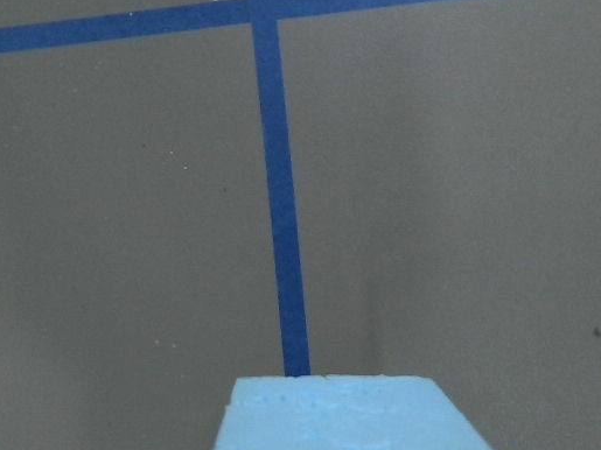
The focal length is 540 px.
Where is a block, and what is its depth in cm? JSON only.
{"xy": [307, 435], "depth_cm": 9.9}
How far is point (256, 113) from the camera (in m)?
0.210
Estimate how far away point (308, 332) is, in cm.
20.8
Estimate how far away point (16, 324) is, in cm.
21.3
